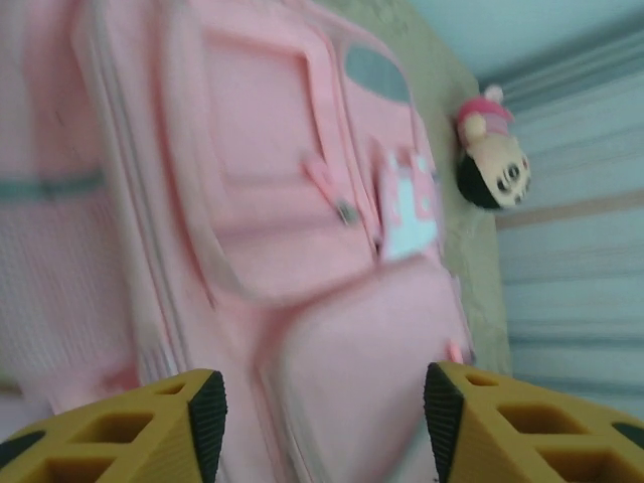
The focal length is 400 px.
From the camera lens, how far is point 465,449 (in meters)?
0.070

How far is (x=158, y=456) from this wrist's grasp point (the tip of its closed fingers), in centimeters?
4.3

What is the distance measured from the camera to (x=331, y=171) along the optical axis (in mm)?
226

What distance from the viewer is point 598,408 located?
0.220 ft

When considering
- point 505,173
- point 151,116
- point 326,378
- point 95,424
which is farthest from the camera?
point 505,173

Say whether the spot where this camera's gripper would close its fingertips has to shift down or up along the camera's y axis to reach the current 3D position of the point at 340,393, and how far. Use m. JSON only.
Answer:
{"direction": "down", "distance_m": 0.042}

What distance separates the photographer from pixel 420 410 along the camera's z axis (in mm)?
251

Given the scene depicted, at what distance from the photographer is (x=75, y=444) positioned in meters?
0.061

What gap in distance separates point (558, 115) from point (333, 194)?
699 millimetres

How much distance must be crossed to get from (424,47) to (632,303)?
0.514 meters

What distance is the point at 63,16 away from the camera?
0.151 m

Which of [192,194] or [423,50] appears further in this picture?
[423,50]

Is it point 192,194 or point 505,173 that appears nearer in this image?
point 192,194

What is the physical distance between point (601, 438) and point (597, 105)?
32.17 inches

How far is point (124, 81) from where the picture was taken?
14.3 cm

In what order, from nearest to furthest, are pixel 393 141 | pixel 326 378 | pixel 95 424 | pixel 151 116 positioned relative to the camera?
pixel 95 424 → pixel 151 116 → pixel 326 378 → pixel 393 141

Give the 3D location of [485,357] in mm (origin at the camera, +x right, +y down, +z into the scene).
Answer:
(247, 172, 581)

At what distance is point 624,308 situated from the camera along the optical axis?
621 millimetres

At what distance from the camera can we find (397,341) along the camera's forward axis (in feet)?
0.808

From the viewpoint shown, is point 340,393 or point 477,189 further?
point 477,189

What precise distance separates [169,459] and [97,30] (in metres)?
0.146

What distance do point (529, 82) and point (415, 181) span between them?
0.627 meters

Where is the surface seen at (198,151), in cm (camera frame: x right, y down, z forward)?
(-4.9, -3.7, 16.1)

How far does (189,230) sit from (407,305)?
0.533 ft

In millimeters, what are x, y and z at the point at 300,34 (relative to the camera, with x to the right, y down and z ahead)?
(-11, -120, 227)

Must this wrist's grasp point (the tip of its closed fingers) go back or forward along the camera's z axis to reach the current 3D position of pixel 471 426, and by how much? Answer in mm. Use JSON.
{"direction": "back", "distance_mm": 26}

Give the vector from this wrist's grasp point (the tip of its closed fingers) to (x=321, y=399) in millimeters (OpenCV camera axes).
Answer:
(-1, 41, 95)
